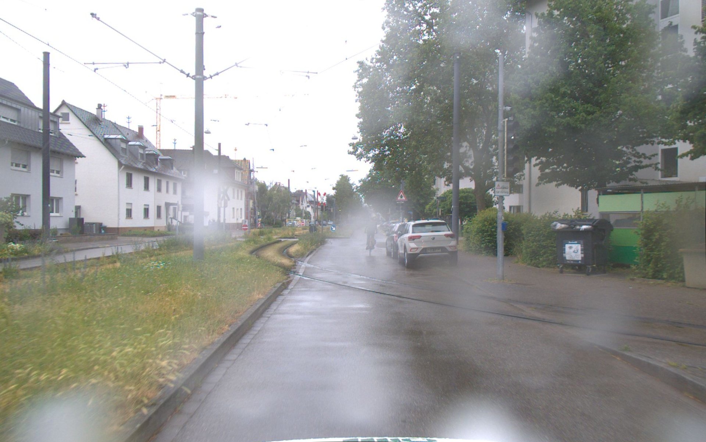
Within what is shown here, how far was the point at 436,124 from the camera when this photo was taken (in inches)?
1544

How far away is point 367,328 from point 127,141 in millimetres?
54164

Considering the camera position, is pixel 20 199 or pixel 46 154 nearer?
pixel 20 199

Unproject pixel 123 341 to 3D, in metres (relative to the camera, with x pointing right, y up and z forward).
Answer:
(-2.31, -1.16, 5.84)

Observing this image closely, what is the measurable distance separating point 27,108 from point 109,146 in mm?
15337

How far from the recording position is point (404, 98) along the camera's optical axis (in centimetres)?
4092

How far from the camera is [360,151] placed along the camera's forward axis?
45701 millimetres

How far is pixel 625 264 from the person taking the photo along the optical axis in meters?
18.0

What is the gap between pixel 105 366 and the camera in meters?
4.81

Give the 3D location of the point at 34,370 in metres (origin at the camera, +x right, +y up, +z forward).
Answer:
(-2.63, -1.18, 4.81)

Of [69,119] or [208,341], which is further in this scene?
[69,119]

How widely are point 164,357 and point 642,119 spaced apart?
56.3 ft

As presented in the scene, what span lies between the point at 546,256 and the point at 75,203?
3899 centimetres

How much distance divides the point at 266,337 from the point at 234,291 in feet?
6.69

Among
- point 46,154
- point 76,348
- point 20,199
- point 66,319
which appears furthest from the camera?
point 46,154

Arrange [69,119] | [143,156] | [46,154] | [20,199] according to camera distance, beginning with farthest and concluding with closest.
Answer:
[143,156], [69,119], [46,154], [20,199]

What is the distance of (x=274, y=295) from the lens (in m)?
11.4

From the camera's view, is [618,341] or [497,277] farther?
[497,277]

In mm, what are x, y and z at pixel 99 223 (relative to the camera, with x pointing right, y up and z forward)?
(-23366, -557, 53425)

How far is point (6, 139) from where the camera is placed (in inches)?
1393

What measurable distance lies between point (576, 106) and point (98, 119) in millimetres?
53489

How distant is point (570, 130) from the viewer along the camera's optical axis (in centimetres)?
1913

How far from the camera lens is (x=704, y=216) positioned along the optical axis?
13.7 meters
